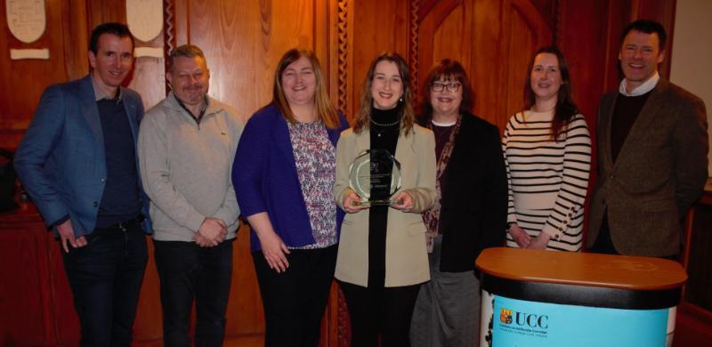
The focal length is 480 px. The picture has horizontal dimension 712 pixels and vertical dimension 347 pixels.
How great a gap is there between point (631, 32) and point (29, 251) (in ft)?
10.3

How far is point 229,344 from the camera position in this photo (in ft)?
9.11

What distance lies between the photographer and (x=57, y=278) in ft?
8.13

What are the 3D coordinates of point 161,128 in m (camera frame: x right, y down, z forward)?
(-0.83, -0.19, 2.06)

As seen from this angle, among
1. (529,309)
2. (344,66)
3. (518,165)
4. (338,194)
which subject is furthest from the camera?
(344,66)

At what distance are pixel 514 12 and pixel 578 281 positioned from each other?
2148 mm

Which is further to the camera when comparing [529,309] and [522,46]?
[522,46]

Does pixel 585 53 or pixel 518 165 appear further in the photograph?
pixel 585 53

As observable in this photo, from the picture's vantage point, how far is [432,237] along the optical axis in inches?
80.8

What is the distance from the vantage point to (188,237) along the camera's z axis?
2.08m

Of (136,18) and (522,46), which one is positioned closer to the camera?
(136,18)

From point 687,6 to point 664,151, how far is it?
1673mm

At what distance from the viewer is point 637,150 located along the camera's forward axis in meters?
2.17

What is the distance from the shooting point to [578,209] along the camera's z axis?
2.14 m

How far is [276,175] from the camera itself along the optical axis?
191cm

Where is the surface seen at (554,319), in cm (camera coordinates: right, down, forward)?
(57, 42, 138)

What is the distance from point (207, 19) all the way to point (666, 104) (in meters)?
2.29

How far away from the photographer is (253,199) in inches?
75.4

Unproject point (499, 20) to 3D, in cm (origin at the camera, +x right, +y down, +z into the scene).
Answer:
(90, -96, 299)

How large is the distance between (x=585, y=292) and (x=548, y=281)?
101 mm

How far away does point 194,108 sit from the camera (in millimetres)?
2146

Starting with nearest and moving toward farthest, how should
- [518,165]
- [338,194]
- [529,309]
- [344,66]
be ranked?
[529,309] → [338,194] → [518,165] → [344,66]

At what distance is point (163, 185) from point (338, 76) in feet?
3.82
